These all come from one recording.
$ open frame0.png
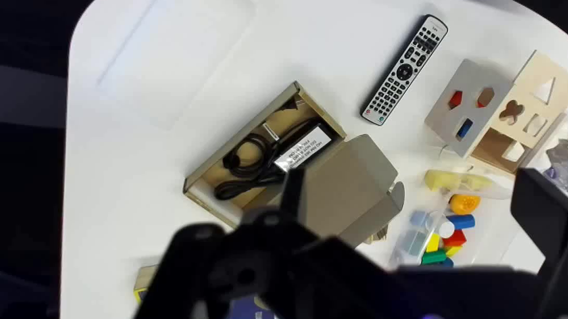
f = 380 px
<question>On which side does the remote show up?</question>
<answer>right</answer>
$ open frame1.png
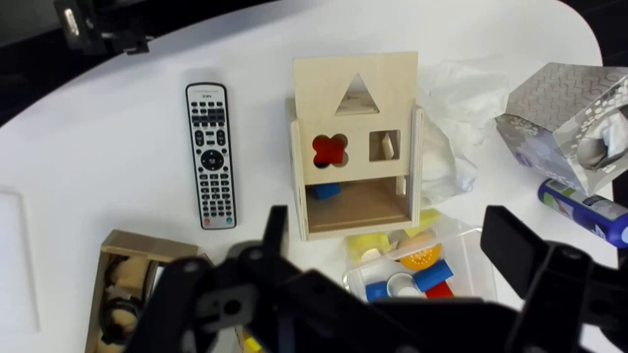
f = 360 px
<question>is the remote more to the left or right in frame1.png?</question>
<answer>left</answer>
